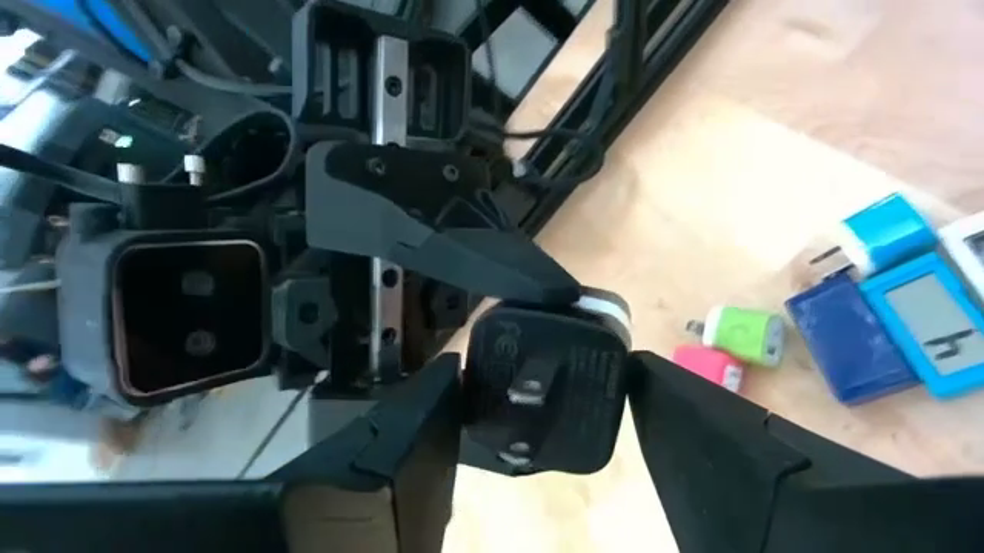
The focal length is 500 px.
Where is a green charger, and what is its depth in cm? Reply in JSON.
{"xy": [740, 331], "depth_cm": 27.7}
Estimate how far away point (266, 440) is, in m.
3.064
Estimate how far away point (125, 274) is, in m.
0.134
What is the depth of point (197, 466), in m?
3.913
